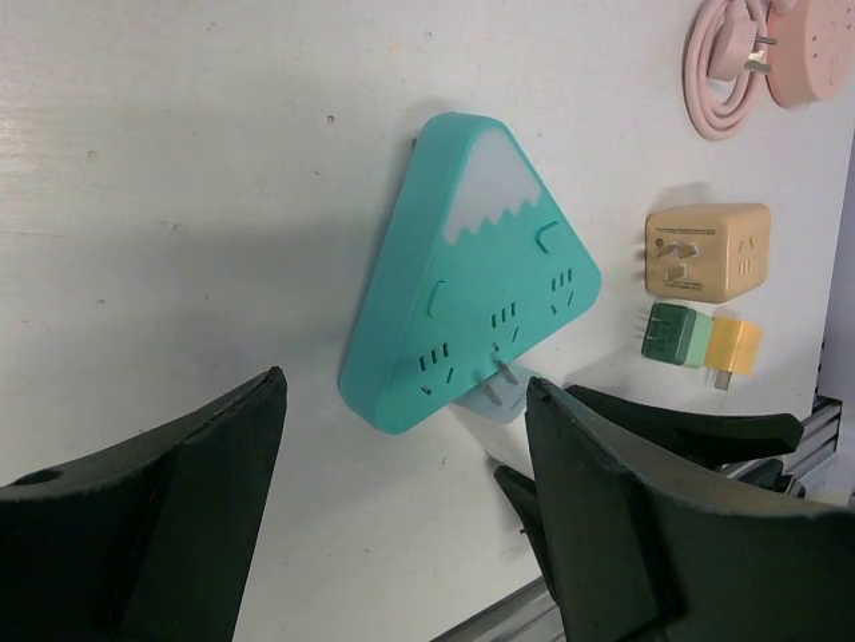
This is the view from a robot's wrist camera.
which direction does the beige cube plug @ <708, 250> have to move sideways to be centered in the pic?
left
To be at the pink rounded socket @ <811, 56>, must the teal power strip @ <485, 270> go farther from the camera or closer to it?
farther
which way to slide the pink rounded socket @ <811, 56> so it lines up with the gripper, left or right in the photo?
left
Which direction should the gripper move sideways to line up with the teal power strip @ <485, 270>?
right
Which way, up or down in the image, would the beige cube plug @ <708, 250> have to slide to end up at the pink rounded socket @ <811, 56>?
up
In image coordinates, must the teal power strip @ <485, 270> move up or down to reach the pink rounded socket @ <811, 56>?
up
